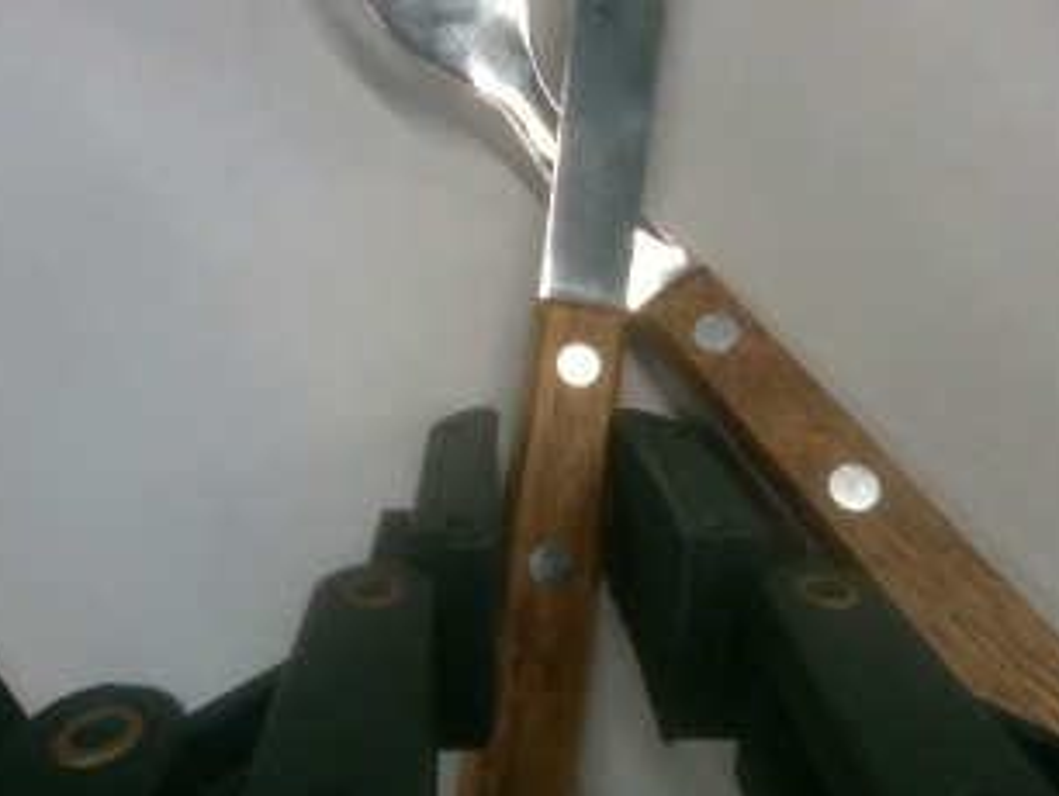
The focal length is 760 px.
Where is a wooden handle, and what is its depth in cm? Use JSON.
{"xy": [797, 434], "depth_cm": 9.6}
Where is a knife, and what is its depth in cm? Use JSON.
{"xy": [517, 783], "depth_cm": 8.4}
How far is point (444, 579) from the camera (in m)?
0.070
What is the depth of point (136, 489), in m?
0.117
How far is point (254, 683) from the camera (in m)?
0.066
